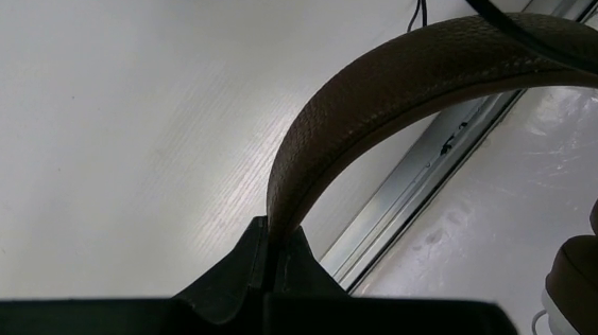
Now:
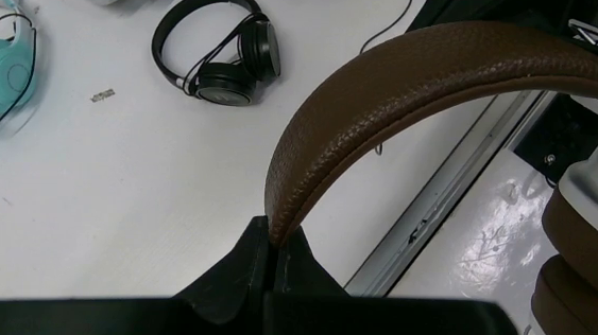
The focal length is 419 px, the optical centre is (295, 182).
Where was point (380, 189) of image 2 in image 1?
hidden
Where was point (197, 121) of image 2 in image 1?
[149, 8]
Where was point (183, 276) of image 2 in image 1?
[167, 209]
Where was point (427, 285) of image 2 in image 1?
[461, 210]
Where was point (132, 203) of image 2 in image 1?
[92, 126]
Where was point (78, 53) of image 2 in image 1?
out of view
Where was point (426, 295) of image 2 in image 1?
[459, 221]
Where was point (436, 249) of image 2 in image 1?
[476, 164]
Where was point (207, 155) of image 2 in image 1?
[170, 56]
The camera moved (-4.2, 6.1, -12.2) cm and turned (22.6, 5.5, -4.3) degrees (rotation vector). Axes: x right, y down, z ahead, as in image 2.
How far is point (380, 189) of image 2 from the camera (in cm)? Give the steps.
In image 1: hidden, so can't triangulate
Depth by eye: about 49.1 cm
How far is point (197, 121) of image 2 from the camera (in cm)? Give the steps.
In image 1: (149, 8)
Lens distortion: small
With the camera's turn undone = (149, 8) rotated by (-22.6, -5.5, 4.3) degrees = (123, 168)
Parallax in x = 123 - 197 = -74 px
Pixels from centre = 123 - 295 = -172 px
Depth = (focal length * move right - pixels from centre * move ahead) / parallax = (419 * (-4.2) - (-172) * (-12.2)) / (-74) = (-1759.8 - 2098.4) / (-74) = -3858.2 / (-74) = 52.1 cm
